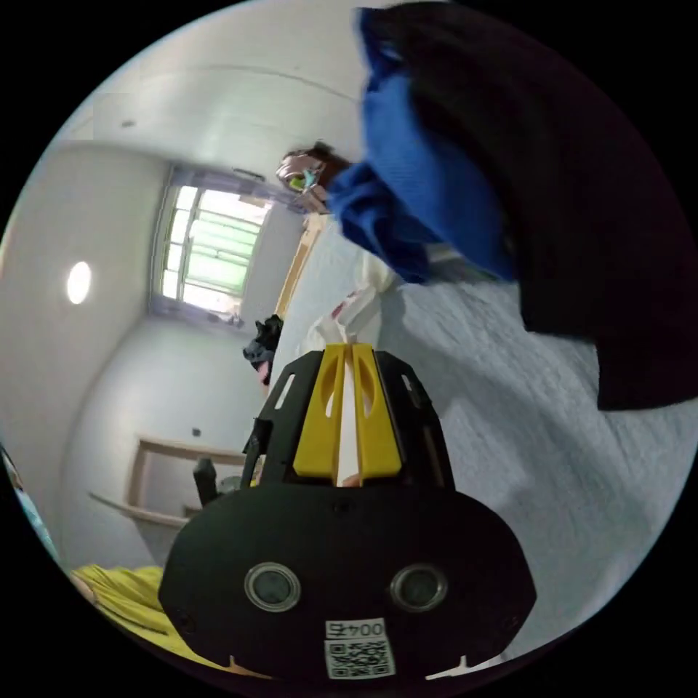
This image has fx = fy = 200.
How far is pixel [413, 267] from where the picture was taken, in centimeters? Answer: 19.0 cm.
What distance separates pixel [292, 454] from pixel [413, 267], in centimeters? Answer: 19.5 cm.
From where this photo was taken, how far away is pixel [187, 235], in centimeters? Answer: 259.6 cm.
